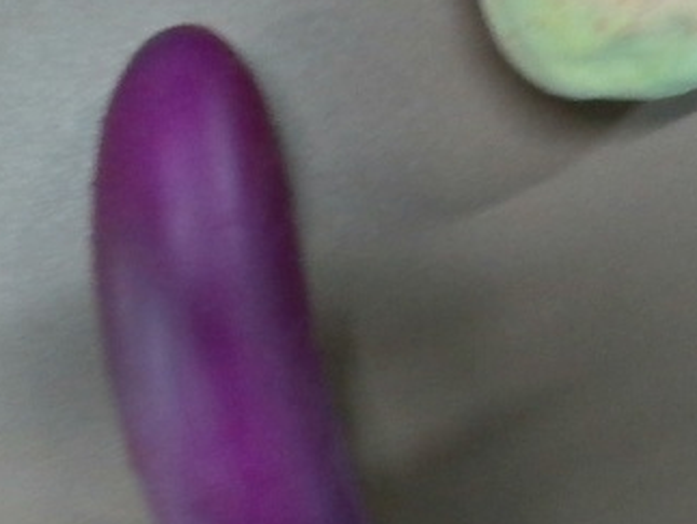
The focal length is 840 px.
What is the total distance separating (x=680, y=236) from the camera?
0.19 metres

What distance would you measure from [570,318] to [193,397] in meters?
0.09

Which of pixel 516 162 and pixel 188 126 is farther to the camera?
pixel 516 162

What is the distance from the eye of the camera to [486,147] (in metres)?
0.19

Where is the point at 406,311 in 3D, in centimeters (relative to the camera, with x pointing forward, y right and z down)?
(18.5, 1.3, 1.1)

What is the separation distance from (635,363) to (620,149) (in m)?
0.05

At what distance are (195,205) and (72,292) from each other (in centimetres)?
4.7

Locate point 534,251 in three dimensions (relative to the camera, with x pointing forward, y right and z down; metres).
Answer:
(0.188, 0.041, -0.002)

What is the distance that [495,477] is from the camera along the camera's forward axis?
0.624ft

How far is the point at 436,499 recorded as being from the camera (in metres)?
0.19

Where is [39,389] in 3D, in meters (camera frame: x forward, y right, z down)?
(0.176, -0.066, 0.027)

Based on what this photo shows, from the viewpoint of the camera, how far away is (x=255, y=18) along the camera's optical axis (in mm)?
178

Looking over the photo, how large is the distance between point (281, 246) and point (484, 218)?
0.175ft

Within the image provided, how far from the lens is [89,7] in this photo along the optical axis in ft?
0.57

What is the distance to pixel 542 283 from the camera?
18.9 centimetres

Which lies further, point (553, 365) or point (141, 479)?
point (553, 365)

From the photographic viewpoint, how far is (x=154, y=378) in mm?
144

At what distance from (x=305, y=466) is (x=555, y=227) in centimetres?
8.0

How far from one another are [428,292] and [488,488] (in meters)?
0.05

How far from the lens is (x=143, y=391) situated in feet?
0.48
